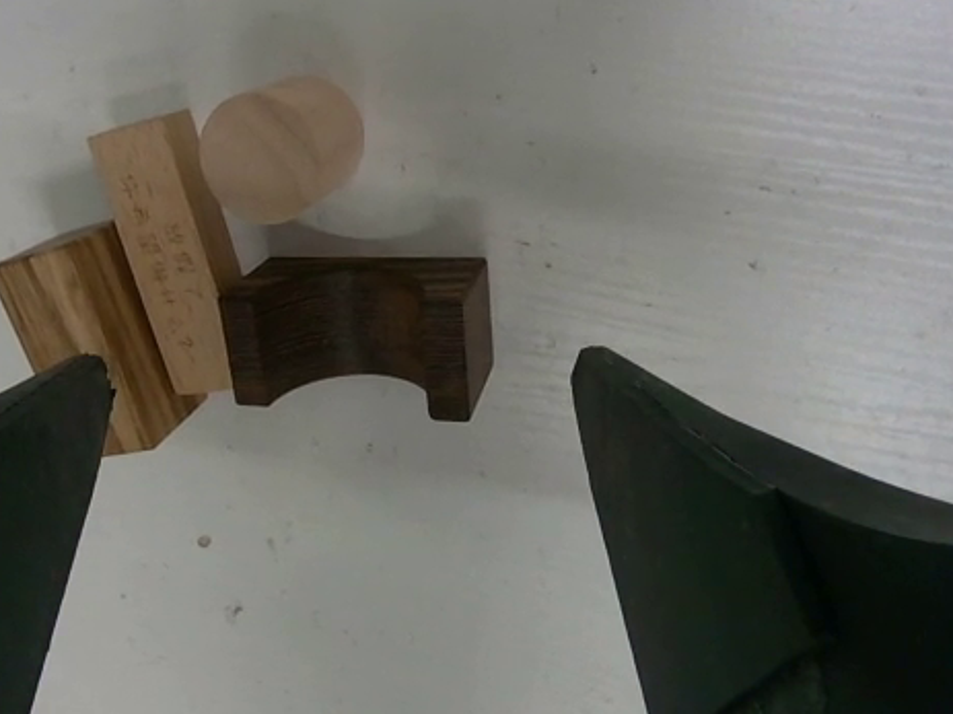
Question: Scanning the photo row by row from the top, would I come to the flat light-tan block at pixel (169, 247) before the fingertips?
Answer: Yes.

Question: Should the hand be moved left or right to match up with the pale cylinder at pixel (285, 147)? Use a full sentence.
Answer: With respect to the fingers, the pale cylinder at pixel (285, 147) is located on the left.

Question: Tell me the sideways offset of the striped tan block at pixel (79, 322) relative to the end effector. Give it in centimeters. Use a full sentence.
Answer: The left/right displacement of the striped tan block at pixel (79, 322) relative to the tool tip is 6.9 cm left.

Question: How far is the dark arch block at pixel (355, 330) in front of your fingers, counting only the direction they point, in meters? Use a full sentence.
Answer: Only counting the approach direction, the dark arch block at pixel (355, 330) is forward of the fingertip plane by 0.037 m.

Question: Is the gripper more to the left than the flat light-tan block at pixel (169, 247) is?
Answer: no

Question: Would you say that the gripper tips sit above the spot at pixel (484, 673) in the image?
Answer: Yes.

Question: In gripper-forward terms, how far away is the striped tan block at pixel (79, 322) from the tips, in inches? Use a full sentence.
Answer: The forward distance from the fingertips along the gripper's axis to the striped tan block at pixel (79, 322) is 1.6 in.

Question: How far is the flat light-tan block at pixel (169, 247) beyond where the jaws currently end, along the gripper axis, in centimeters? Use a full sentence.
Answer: The axial distance from the jaws to the flat light-tan block at pixel (169, 247) is 5.8 cm.

